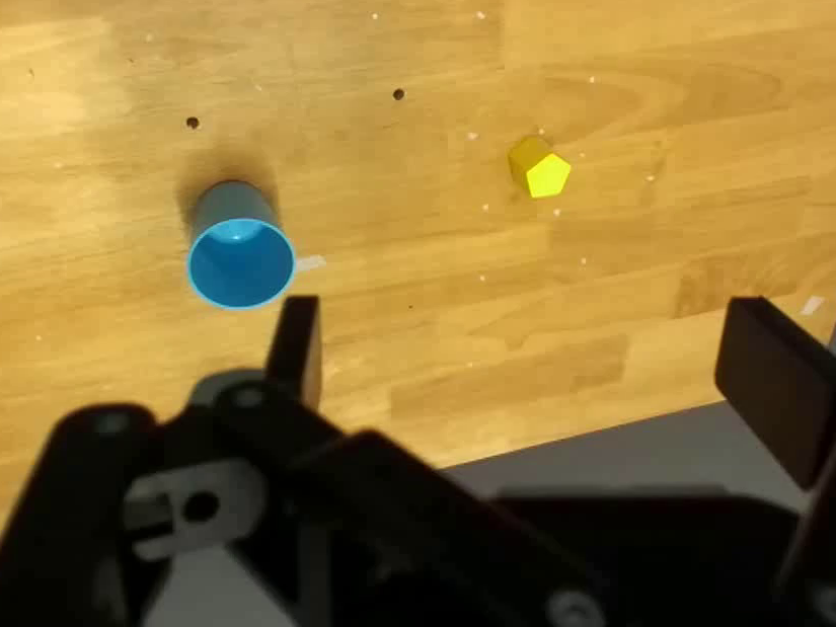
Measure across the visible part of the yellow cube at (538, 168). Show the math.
Physical span ≈ 5.5 cm
Edges: (515, 145), (560, 190)
Span in the image = √((560 - 515)² + (190 - 145)²) = 64 px
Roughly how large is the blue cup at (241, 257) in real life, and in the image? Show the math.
Physical span ≈ 10.1 cm
Edges: (241, 182), (241, 309)
Span in the image = 309 - 182 = 127 px
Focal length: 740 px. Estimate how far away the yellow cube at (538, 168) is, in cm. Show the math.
Depth = focal length · physical span / span in the image = 740 · 5.5 / 64 = 63.6 cm
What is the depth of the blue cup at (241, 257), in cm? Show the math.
Depth = focal length · physical span / span in the image = 740 · 10.1 / 127 = 58.9 cm
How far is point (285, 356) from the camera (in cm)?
12.9
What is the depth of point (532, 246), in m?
0.704
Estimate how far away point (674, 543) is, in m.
0.088
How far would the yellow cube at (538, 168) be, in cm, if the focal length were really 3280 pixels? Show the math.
Depth = focal length · physical span / span in the image = 3280 · 5.5 / 64 = 281.9 cm
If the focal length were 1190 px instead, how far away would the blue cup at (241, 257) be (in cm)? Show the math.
Depth = focal length · physical span / span in the image = 1190 · 10.1 / 127 = 94.6 cm
